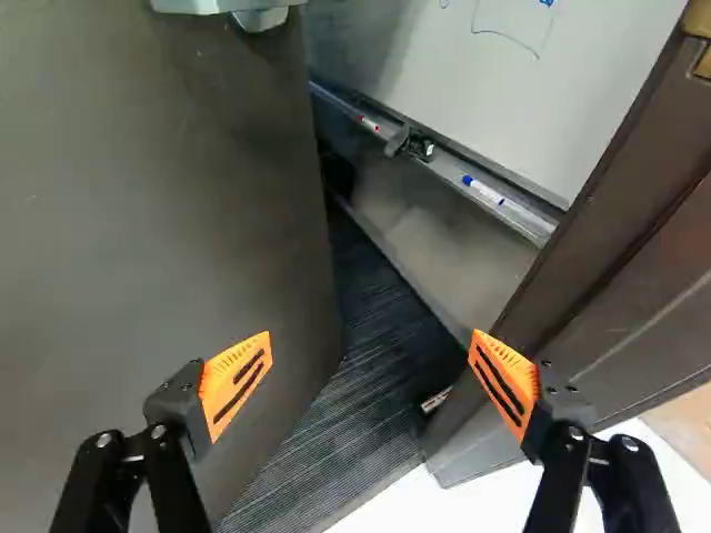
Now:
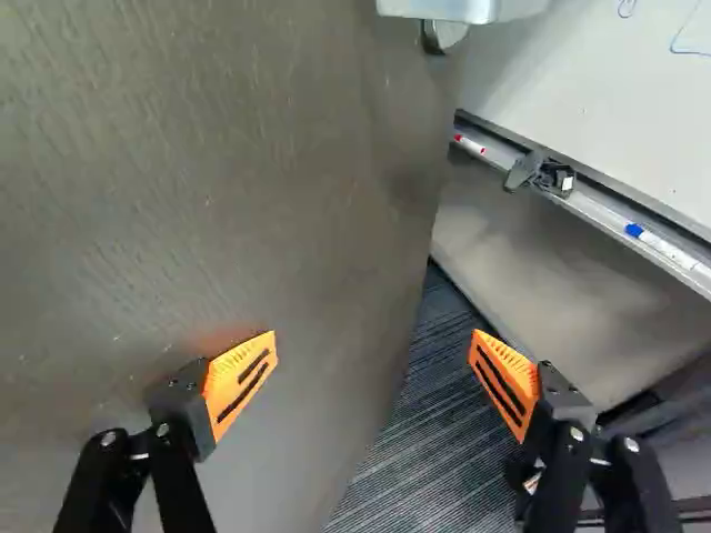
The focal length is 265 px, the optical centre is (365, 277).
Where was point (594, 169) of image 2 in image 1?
[445, 135]
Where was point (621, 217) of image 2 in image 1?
[461, 171]
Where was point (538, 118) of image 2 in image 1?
[409, 97]
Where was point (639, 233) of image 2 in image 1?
[470, 182]
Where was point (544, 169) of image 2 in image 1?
[415, 139]
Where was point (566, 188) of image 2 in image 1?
[428, 153]
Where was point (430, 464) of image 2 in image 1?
[350, 402]
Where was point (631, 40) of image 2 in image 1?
[449, 27]
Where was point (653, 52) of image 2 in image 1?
[462, 36]
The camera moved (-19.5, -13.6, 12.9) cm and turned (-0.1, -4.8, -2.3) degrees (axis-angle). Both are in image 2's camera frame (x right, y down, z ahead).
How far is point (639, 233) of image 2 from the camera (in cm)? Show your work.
Same point in image 1: (470, 182)
Lens distortion: too large to triangulate
Depth ~ 47.2 cm
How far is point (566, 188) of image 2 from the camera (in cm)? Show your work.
Same point in image 1: (428, 153)
Lens distortion: small
With the camera's turn undone = (428, 153) rotated by (0.1, 4.8, 2.3) degrees = (457, 153)
Disparity in x = 457 - 566 = -109 px
Pixels from centre = 457 - 365 = 92 px
Depth = (focal length * move right - pixels from centre * move ahead) / disparity = (265 * (-19.5) - 92 * 12.9) / (-109) = (-5167.5 - 1186.8) / (-109) = -6354.3 / (-109) = 58.3 cm
